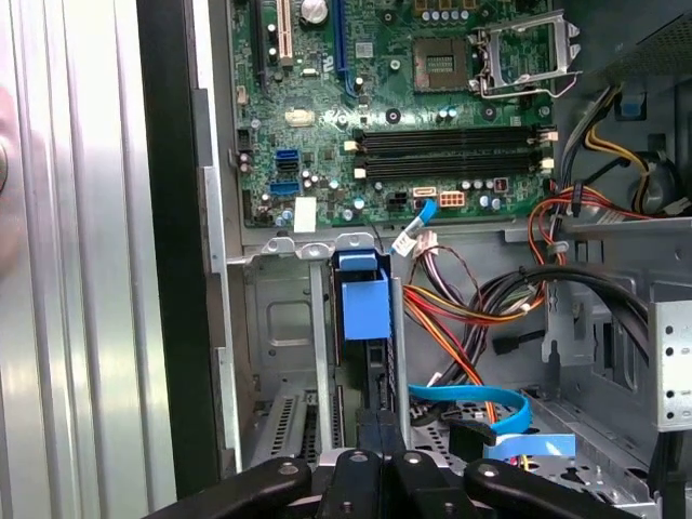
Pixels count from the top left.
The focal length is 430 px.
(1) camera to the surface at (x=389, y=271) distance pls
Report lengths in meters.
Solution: It's about 0.206 meters away.
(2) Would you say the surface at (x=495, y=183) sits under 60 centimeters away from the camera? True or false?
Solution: True
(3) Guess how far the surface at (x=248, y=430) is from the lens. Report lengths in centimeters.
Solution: The depth is 28.6 centimeters.
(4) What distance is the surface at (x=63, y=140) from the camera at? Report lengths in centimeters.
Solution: Looks like 34.1 centimeters.
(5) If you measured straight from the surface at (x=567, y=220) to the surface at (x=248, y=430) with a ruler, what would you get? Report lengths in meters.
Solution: 0.277 meters
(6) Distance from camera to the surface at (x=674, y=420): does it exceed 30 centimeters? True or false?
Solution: False
